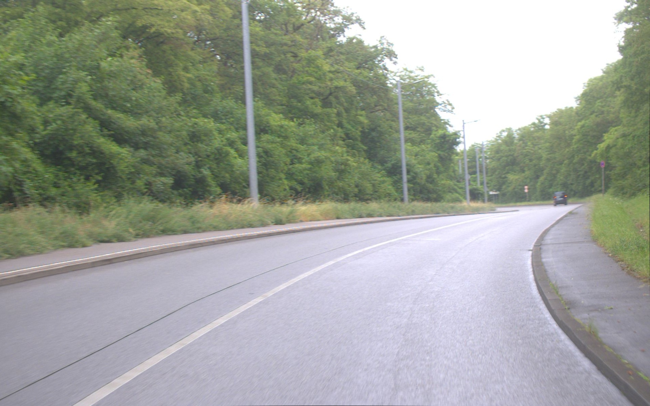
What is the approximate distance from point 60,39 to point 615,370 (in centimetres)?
3049

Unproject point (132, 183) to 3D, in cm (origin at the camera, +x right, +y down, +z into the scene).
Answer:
(-547, -43, 3337)

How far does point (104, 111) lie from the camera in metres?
34.4

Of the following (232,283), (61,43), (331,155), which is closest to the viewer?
(232,283)

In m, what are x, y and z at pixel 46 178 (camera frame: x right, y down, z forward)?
(-7.34, -0.54, 30.89)

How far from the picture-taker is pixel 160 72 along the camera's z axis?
44377 mm

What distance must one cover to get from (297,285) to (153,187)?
17690 mm

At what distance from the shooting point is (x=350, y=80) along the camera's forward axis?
247 feet

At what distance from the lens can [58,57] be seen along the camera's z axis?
34055 mm

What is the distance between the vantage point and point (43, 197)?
1162 inches

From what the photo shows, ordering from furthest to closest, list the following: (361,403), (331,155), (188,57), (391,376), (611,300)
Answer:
(331,155)
(188,57)
(611,300)
(391,376)
(361,403)

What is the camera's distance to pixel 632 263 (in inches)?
761

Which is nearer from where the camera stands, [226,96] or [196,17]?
[196,17]

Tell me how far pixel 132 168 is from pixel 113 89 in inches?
159

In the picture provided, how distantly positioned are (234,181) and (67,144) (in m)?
16.0

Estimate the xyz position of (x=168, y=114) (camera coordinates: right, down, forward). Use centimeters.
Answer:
(-532, -291, 4001)

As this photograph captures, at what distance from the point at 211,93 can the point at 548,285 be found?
3898 centimetres

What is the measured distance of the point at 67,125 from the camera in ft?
105

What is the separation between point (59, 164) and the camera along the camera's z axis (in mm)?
32489

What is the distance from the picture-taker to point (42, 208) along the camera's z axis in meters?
25.9

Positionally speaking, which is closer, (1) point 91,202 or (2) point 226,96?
(1) point 91,202

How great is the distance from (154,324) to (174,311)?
1217 millimetres

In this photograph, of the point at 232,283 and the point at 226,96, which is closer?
the point at 232,283
